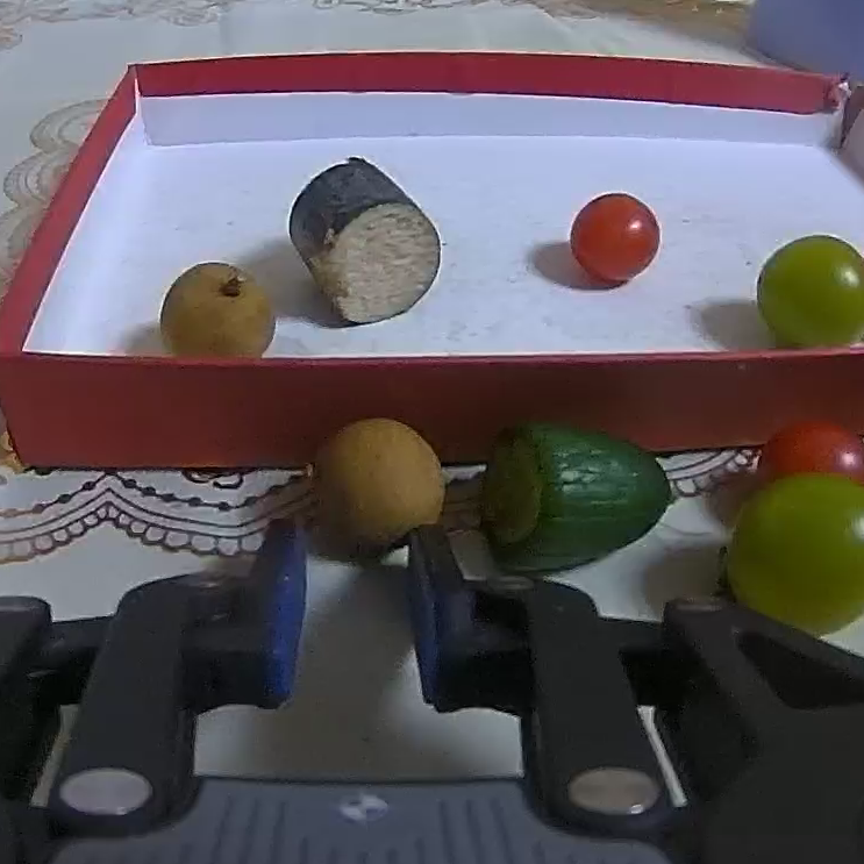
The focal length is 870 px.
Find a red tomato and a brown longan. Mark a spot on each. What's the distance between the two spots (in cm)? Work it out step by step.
Red tomato: pixel (814, 451), depth: about 16.5 cm
Brown longan: pixel (379, 485), depth: about 15.8 cm
Difference across the image: about 9.2 cm
Depth difference = 16.5 - 15.8 = 0.7 cm
Total distance = sqrt(difference across the image^2 + depth difference^2) = sqrt(9.2^2 + 0.7^2) = 9.2 cm
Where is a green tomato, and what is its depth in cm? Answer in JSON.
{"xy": [809, 552], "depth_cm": 13.7}
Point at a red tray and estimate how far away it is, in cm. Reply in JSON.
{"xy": [547, 399], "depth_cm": 17.4}
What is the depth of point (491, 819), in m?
0.058
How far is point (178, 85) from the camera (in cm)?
31.5
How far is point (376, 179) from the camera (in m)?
0.227
